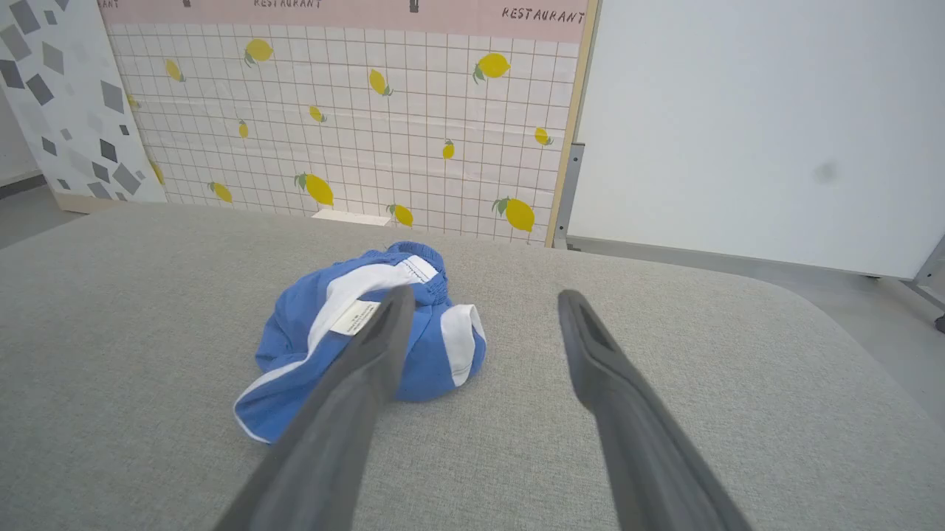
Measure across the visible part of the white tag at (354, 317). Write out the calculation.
True size ≈ 2.5 cm
Endpoints: (341, 333), (369, 301)
Size in pixels = sqrt((369 - 341)^2 + (333 - 301)^2) = 43 px
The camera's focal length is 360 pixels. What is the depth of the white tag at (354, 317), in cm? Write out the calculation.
Distance = focal length * true size / size in pixels = 360 * 2.5 / 43 = 20.9 cm
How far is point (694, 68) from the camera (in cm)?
92.2
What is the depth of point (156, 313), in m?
0.329
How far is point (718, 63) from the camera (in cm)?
90.7
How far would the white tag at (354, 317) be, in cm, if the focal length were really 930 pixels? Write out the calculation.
Distance = focal length * true size / size in pixels = 930 * 2.5 / 43 = 54.1 cm
